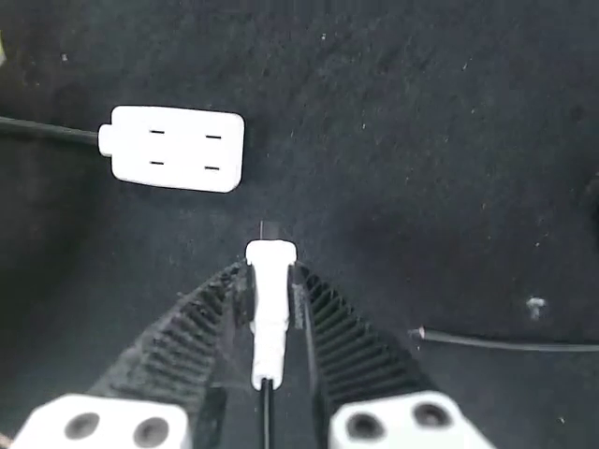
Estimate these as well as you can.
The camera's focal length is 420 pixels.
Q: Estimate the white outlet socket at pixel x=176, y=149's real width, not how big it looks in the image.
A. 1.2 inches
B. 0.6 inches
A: A. 1.2 inches
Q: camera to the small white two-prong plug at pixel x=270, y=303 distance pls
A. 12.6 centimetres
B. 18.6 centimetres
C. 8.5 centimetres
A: A. 12.6 centimetres
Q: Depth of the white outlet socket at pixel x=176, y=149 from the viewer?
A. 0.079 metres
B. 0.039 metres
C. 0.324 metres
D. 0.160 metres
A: D. 0.160 metres
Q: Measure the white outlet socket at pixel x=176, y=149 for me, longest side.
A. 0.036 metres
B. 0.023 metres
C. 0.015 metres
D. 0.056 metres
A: D. 0.056 metres
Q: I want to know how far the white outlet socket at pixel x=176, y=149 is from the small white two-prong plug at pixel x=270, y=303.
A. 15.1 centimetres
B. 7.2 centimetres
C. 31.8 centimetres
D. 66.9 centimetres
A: B. 7.2 centimetres
